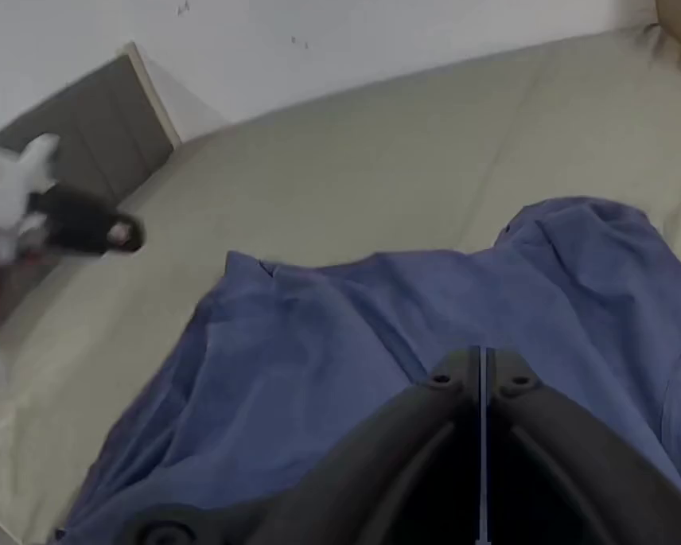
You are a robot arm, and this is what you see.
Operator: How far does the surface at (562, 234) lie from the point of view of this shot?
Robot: Around 38.1 cm.
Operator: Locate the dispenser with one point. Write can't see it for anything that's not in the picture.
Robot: can't see it
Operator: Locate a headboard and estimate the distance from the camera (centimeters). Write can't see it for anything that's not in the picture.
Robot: (84, 112), 116.1 cm
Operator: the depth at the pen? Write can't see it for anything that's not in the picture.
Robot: can't see it
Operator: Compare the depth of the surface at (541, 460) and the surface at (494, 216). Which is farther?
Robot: The surface at (494, 216).
